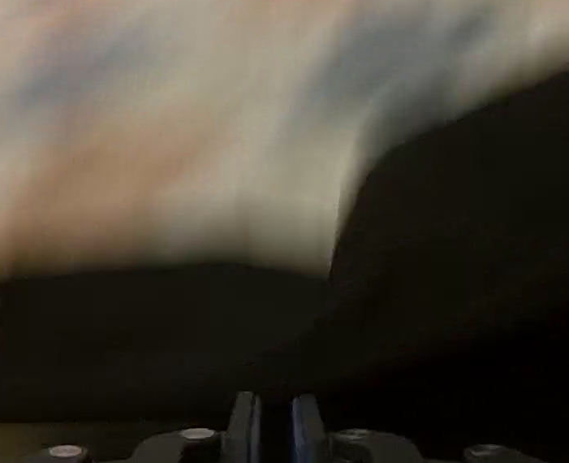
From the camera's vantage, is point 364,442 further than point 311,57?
No

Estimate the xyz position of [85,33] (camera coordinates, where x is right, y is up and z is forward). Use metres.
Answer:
(-0.179, 0.181, 0.516)

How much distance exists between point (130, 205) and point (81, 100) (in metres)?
0.137

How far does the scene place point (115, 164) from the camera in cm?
40.6

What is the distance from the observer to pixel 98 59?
48.6 cm

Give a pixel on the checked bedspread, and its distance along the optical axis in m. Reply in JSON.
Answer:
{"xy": [125, 26], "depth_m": 0.501}

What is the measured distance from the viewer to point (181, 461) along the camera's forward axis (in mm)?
92

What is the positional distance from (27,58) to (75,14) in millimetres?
64

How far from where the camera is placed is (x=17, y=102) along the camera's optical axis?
0.486m

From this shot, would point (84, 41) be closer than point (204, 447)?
No

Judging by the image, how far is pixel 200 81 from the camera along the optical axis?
426 millimetres

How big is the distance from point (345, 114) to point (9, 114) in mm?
297

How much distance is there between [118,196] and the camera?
385 millimetres

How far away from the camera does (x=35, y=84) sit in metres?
0.493

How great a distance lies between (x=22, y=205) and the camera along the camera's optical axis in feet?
1.330

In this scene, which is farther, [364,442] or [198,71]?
[198,71]

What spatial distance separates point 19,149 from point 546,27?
39.3 centimetres

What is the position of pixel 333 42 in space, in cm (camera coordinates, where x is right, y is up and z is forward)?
(3.3, 12.9, 40.2)
